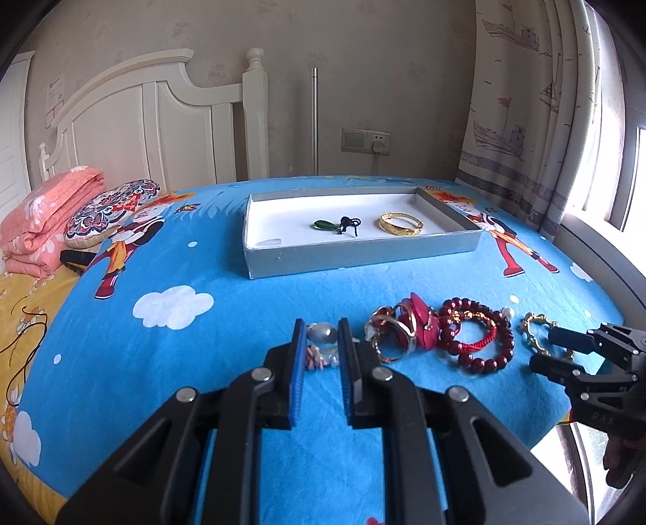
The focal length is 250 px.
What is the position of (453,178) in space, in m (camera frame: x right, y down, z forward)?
(0.539, -0.360, 0.873)

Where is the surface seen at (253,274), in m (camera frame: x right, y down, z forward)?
(-0.067, 0.008, 0.236)

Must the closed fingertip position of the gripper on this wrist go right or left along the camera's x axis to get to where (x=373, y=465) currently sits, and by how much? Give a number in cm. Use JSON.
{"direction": "right", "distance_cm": 2.9}

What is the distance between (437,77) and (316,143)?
54.9 centimetres

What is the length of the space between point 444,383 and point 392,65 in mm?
955

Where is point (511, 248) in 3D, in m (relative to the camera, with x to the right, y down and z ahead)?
(0.304, -0.029, 0.314)

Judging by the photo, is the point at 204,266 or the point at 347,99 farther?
the point at 347,99

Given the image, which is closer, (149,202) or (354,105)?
(149,202)

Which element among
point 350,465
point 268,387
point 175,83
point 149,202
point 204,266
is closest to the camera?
point 268,387

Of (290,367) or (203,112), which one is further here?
(203,112)

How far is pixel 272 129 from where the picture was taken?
791 millimetres

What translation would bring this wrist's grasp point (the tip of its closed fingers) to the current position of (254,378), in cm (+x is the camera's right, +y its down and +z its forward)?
(-2.1, 0.0, -6.1)

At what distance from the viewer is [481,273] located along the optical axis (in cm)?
25.6

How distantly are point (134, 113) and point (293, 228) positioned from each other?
38.98 inches

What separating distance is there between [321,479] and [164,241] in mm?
343

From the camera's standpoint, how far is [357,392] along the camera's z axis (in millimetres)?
68

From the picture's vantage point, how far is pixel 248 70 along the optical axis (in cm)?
61.5

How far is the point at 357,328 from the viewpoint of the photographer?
0.632 ft

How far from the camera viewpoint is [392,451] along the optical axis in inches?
1.73

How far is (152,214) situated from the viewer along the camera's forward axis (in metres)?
0.372

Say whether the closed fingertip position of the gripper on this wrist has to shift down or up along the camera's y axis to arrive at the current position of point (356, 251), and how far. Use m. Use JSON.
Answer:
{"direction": "up", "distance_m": 0.050}

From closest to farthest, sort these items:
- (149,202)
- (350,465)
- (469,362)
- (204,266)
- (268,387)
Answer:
(268,387)
(350,465)
(469,362)
(204,266)
(149,202)

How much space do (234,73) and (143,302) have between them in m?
0.877

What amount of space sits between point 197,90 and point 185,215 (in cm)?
64.9

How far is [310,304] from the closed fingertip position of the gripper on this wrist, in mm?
85

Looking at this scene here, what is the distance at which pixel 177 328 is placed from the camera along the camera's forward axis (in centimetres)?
18.2

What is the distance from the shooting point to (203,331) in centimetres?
18.2
